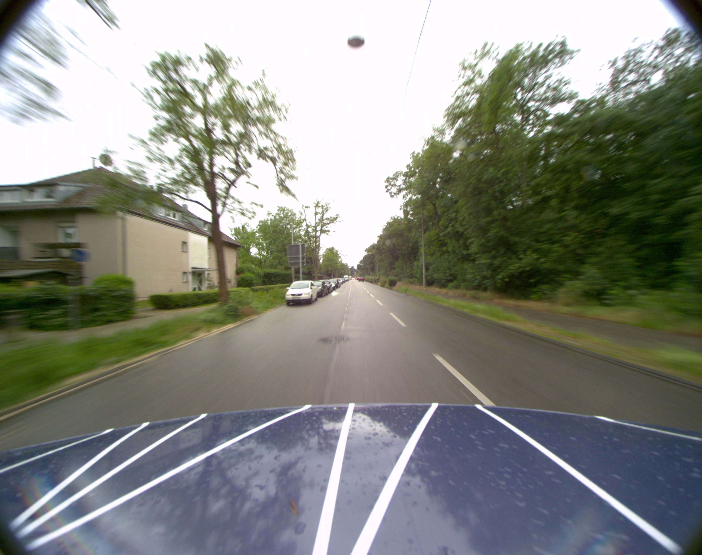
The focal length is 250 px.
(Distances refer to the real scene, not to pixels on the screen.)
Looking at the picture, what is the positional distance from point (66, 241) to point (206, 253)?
30.3ft

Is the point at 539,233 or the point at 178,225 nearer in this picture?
the point at 539,233

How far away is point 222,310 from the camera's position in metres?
10.2

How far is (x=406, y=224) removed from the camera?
51363 millimetres

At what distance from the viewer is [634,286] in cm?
1112

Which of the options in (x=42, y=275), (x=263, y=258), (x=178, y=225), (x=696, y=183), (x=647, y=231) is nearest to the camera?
(x=696, y=183)

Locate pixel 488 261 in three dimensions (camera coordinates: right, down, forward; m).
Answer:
(8.79, -1.19, 15.92)

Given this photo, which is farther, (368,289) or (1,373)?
(368,289)

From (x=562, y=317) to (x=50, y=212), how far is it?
96.2 ft

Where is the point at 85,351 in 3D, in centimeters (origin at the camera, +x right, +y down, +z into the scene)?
(-552, 148, 510)

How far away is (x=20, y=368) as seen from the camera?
400 cm

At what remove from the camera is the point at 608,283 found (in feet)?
37.3

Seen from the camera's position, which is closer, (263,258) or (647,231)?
(647,231)

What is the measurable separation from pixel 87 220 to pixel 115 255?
2.87m

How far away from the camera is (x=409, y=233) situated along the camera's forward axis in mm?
51410

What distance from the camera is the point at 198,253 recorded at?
23045mm

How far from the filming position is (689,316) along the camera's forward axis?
8.60 m

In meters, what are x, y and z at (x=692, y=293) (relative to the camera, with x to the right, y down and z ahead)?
(13.09, 0.51, 9.48)

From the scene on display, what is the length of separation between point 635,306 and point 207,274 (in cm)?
3000

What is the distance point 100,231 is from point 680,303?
94.7ft

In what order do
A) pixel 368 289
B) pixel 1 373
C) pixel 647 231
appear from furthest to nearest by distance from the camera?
pixel 368 289 → pixel 647 231 → pixel 1 373

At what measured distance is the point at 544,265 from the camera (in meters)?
14.2

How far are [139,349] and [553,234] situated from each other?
19404 mm
